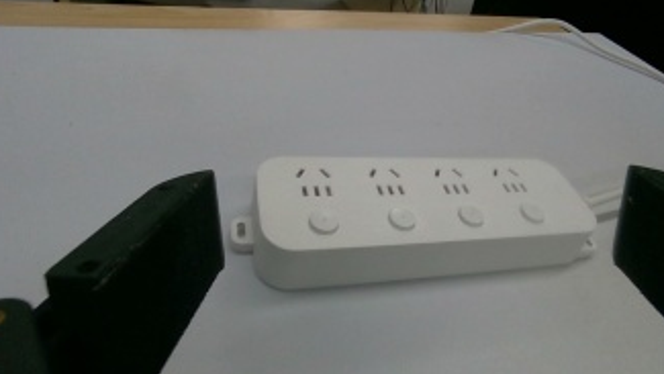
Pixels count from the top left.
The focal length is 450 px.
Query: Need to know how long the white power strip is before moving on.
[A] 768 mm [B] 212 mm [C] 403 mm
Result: [B]
